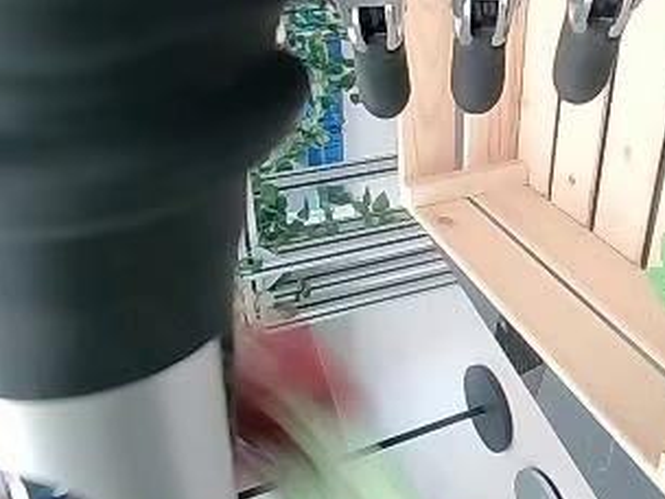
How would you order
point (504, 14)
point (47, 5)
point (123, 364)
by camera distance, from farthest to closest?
point (504, 14)
point (123, 364)
point (47, 5)

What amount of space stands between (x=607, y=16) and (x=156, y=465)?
12.9cm

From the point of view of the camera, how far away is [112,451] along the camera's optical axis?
0.250 ft

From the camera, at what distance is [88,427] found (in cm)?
7.4

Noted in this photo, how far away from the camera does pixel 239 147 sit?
0.07 meters

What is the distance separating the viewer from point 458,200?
0.71 meters

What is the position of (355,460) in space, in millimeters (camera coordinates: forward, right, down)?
(168, 6, 52)

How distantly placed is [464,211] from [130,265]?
0.64 metres

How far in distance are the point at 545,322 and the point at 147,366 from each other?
47.8cm

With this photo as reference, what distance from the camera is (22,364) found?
2.72 inches

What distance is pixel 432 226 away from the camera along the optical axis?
2.148 ft

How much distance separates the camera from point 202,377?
78 mm

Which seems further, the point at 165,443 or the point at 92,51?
the point at 165,443

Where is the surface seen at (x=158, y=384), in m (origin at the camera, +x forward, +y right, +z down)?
(0.075, -0.018, 0.014)

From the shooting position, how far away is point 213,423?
8.2 centimetres

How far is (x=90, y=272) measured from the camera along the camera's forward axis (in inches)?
2.56

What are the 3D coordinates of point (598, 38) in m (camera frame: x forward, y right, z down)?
(0.157, 0.061, -0.048)

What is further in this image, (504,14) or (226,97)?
(504,14)

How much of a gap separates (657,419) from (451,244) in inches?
9.72

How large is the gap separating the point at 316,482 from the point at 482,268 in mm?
445

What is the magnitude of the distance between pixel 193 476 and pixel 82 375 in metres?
0.02

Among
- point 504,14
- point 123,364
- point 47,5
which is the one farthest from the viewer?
point 504,14

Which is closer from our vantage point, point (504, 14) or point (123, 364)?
point (123, 364)
